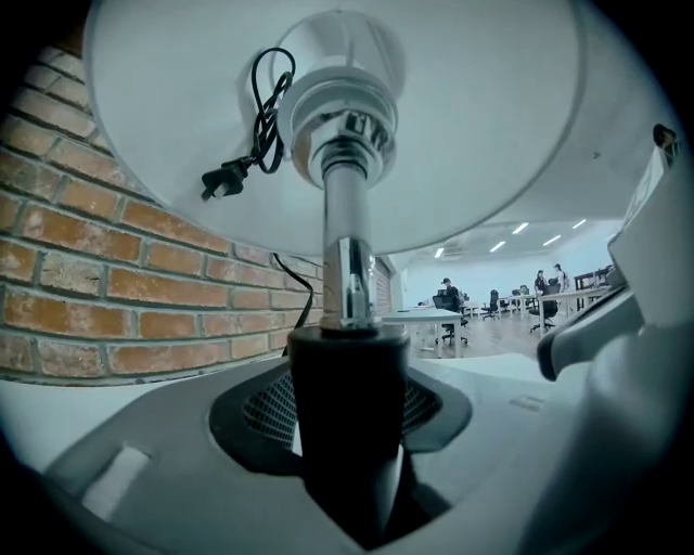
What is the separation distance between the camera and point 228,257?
32.5cm

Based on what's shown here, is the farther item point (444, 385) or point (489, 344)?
point (489, 344)

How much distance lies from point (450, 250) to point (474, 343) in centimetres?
319.3

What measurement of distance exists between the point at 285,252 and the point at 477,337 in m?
4.107

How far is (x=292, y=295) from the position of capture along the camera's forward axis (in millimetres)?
518

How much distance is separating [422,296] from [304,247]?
4966mm

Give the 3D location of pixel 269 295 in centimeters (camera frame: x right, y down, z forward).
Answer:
(-21.5, 5.4, 43.2)

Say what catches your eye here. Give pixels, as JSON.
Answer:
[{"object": "chrome stem", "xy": [347, 239]}]

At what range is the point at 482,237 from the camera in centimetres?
443.6

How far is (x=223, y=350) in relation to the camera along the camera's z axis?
0.286m

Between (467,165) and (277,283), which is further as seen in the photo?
(277,283)

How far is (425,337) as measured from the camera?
10.885 feet

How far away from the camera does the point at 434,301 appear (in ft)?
10.902

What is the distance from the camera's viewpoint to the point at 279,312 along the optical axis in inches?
18.02

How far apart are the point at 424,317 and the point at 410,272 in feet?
11.905

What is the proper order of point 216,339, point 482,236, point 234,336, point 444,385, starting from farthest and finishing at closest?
point 482,236 → point 234,336 → point 216,339 → point 444,385

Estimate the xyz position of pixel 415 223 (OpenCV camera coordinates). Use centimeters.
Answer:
(6.1, -4.6, 13.3)

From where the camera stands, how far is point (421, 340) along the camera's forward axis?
3.184 m
